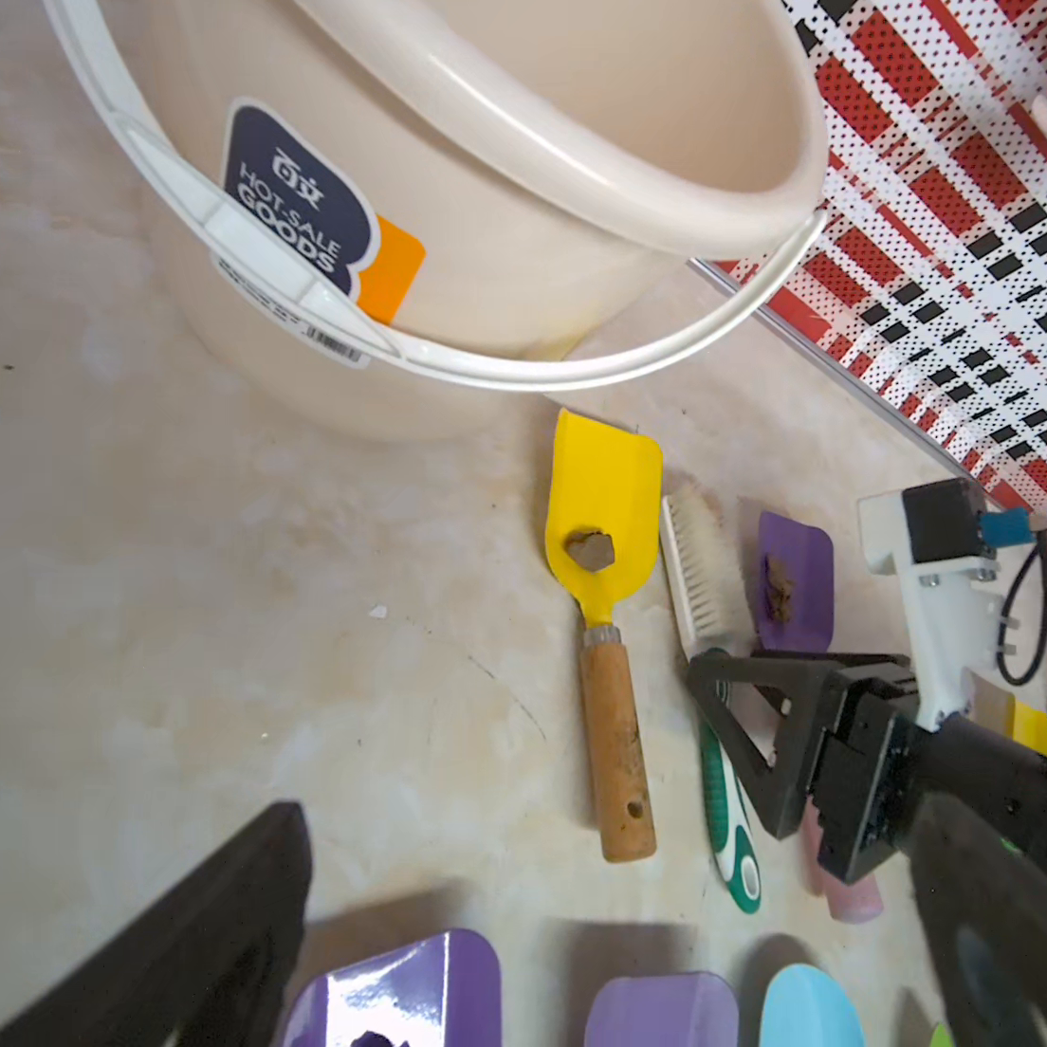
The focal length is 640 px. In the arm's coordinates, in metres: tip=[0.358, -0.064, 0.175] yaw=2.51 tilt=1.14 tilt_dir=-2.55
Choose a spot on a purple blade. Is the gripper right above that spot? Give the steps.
Purple blade: pixel (398, 982)
Going straight down, the gripper lands at: (305, 868)
Gap right in the picture: about 0.031 m
Gap up in the picture: about -0.029 m
Picture right, in the arm's axes = (cos(yaw), sin(yaw)) = (cos(2.51), sin(2.51)) = (-0.807, 0.590)
Picture up, in the arm's axes = (-sin(yaw), cos(yaw)) = (-0.590, -0.807)
Move = gap right * picture right + gap up * picture up = 0.031 * (-0.807, 0.590) + (-0.029) * (-0.590, -0.807) = (-0.008, 0.042) m
Target = tip + move = (0.358, -0.064) + (-0.008, 0.042) = (0.350, -0.022) m
Length of the move = sqrt((-0.008)^2 + 0.042^2) = 0.043 m
Lined up (within 0.02 m)? 0.043 >= 0.02, so no
